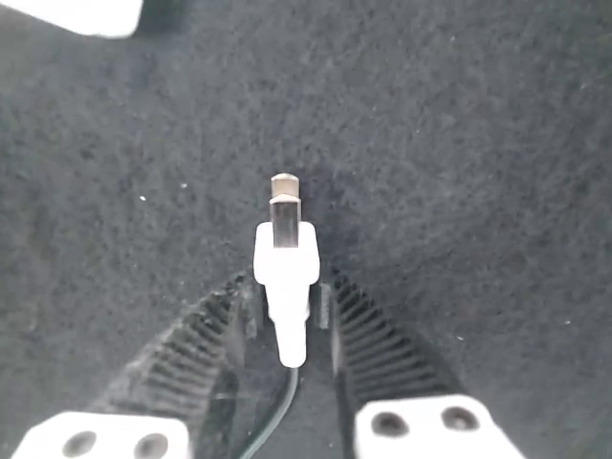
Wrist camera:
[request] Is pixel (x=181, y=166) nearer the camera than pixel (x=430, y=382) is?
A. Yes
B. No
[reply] B.
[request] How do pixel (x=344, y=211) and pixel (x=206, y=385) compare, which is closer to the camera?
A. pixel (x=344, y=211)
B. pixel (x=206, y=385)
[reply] B.
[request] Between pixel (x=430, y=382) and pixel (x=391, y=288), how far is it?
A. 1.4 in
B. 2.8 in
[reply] A.
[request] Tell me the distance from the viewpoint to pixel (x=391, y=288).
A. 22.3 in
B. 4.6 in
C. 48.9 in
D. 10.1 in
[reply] B.
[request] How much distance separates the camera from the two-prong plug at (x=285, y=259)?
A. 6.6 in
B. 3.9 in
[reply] B.
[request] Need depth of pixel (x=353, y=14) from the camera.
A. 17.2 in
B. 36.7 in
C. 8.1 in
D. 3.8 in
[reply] D.
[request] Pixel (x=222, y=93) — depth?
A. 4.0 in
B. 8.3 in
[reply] A.
